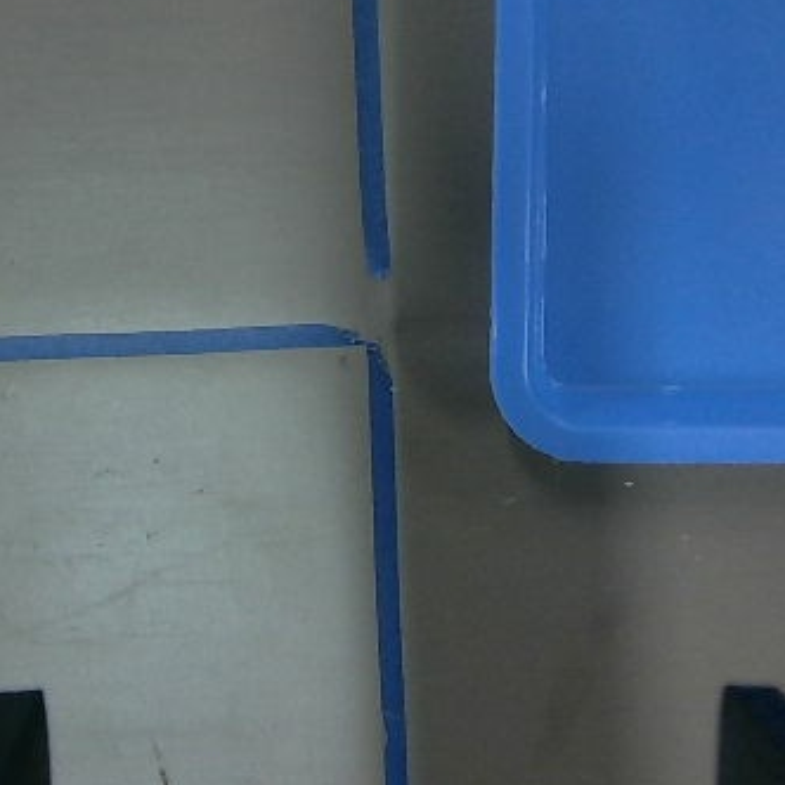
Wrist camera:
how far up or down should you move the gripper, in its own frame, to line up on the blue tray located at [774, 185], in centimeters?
7.4 centimeters up.
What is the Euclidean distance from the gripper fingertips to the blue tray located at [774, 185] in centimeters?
35.2 centimeters.
